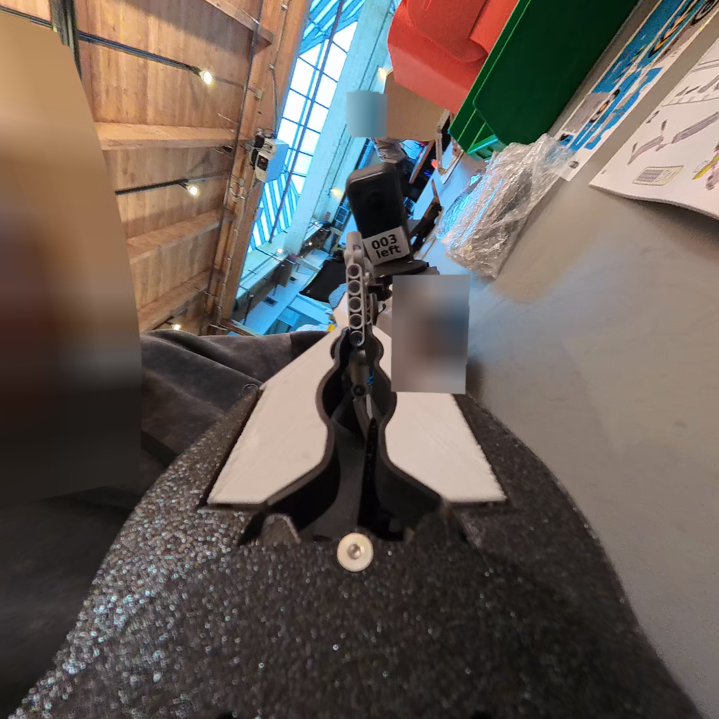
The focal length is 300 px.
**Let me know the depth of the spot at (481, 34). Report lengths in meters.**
0.498 m.

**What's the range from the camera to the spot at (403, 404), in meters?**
0.088 m.

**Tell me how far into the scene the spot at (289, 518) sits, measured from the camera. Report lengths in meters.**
0.062 m.

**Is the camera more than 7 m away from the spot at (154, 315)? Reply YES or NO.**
NO.

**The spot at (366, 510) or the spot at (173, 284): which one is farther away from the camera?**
The spot at (173, 284).

